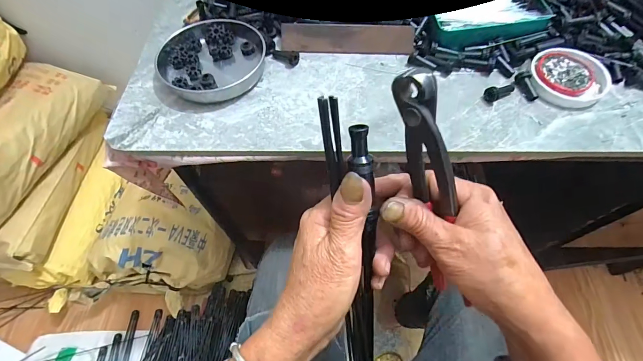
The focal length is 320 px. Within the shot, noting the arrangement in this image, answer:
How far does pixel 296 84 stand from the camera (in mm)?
429

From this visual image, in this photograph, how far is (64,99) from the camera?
97.9 cm

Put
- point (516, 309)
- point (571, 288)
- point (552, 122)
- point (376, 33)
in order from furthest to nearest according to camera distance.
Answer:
point (571, 288)
point (376, 33)
point (552, 122)
point (516, 309)

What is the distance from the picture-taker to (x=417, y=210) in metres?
0.223

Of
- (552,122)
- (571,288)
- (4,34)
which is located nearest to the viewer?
(552,122)

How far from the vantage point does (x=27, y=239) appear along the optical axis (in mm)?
867

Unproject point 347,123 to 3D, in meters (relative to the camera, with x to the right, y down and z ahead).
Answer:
(0.031, -0.070, 0.395)

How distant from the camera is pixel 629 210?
2.118ft

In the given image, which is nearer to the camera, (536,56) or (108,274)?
(536,56)

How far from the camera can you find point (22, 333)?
100.9 centimetres

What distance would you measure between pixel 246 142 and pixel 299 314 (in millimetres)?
231

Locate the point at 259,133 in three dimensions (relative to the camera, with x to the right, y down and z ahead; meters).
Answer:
(-0.075, -0.056, 0.389)

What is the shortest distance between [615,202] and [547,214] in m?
0.169

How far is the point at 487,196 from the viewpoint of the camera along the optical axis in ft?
0.701

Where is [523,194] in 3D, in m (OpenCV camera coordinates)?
(0.550, 0.038, 0.878)

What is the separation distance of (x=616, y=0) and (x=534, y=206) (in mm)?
519

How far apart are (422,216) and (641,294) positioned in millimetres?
1323

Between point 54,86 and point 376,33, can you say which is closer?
point 376,33

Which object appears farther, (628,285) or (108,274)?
(628,285)

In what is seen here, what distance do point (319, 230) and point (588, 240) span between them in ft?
3.042

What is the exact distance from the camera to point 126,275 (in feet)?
3.005

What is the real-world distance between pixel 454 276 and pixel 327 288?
83mm

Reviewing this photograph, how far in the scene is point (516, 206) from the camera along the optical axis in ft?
2.953
